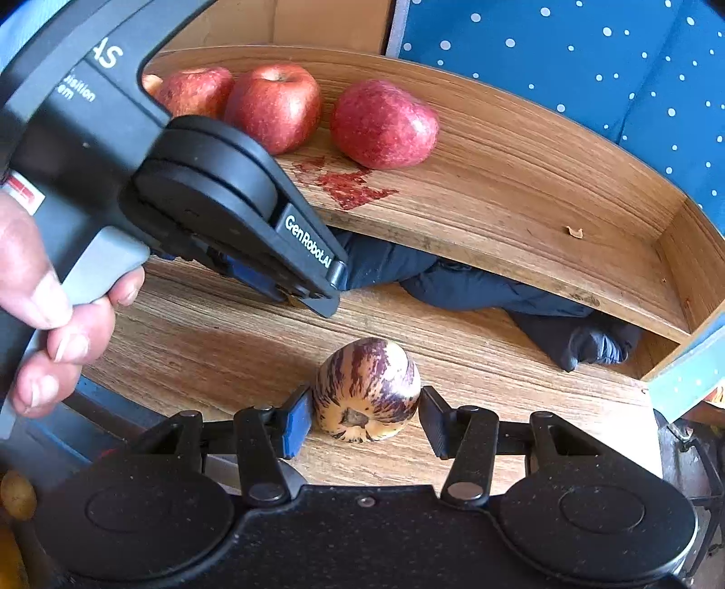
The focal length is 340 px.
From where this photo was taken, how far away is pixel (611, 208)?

Approximately 220mm.

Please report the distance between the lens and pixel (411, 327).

Approximately 217mm.

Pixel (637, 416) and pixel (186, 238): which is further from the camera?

Pixel (637, 416).

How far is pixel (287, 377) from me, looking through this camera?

Approximately 183mm.

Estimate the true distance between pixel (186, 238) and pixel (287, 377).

Approximately 102mm.

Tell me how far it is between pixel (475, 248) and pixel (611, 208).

Approximately 161mm.

